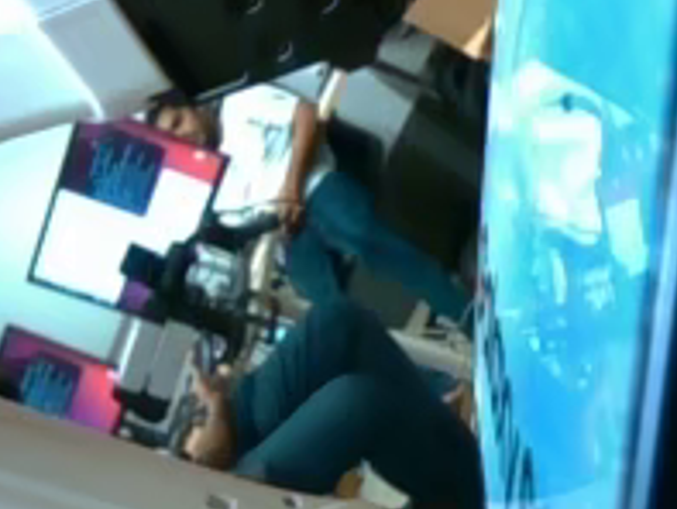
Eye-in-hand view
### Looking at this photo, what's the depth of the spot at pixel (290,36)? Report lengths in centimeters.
I'd say 22.3 cm.

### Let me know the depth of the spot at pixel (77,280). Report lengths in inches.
It's 150.7 in away.

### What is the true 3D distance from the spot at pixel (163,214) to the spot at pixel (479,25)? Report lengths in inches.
Somewhere around 116.9 in.

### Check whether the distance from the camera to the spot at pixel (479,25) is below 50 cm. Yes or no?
no

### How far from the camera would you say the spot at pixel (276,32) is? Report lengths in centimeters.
Looks like 22.3 cm.

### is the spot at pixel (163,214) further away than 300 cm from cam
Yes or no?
yes

